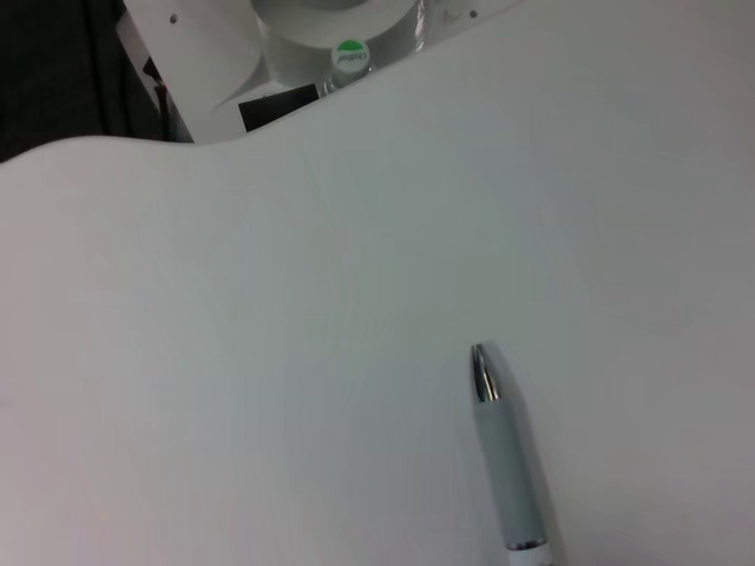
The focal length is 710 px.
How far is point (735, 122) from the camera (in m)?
0.22
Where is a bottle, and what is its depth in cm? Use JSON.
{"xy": [349, 58], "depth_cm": 57.9}
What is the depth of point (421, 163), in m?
0.22
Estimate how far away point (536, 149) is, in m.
0.22
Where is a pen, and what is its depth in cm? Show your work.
Pixel: (514, 500)
Opposite edges: (486, 462), (523, 452)
Apparent span = √((523 − 486)² + (462 − 452)²) = 38 px
Physical span ≈ 1.0 cm
Depth = focal length × physical span ÷ apparent span = 710 × 1.0 ÷ 38 = 18.7 cm
